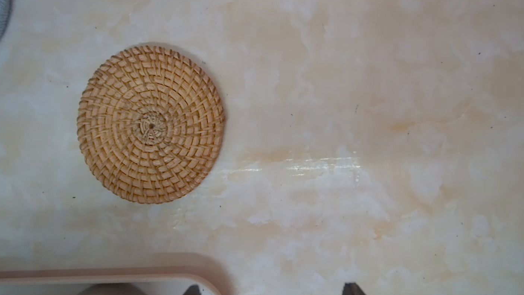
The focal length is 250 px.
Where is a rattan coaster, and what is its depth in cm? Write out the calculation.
Position in the image: (150, 118)
Opposite edges: (78, 115), (222, 134)
Size in pixels = √((222 - 78)² + (134 - 115)²) = 145 px
True size ≈ 10.7 cm
Depth = focal length · true size / size in pixels = 250 · 10.7 / 145 = 18.4 cm
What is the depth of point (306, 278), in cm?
18.7
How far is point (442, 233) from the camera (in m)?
0.186
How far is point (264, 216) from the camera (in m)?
0.188
